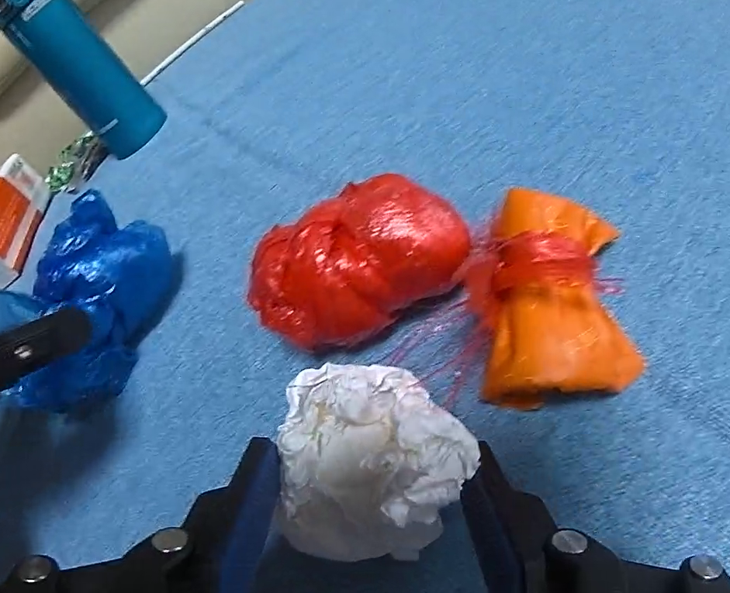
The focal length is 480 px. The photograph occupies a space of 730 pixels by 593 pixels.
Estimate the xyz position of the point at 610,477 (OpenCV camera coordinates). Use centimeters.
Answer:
(6.8, 4.9, 11.2)

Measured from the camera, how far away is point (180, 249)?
25.5 centimetres

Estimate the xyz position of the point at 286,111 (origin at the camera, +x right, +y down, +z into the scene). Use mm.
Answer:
(-51, -123, 296)

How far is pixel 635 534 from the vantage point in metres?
0.101

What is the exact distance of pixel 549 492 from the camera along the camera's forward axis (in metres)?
0.117

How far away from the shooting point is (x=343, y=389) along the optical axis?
11.1cm

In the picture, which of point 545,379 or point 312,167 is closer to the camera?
point 545,379

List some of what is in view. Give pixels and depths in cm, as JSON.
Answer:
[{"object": "crumpled white paper ball", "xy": [373, 460], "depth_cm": 10.1}]

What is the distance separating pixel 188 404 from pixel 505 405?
12.9 cm

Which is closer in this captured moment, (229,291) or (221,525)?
(221,525)

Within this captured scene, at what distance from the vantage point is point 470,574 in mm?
113

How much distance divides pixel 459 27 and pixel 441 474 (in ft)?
0.948

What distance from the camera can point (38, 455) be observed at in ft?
0.707

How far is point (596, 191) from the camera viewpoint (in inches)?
6.54

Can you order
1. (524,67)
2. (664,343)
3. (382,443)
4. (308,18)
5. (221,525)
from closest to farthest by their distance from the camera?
(221,525) < (382,443) < (664,343) < (524,67) < (308,18)

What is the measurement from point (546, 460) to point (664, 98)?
17.6 cm

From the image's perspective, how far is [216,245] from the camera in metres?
0.242

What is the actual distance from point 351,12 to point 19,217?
0.379m
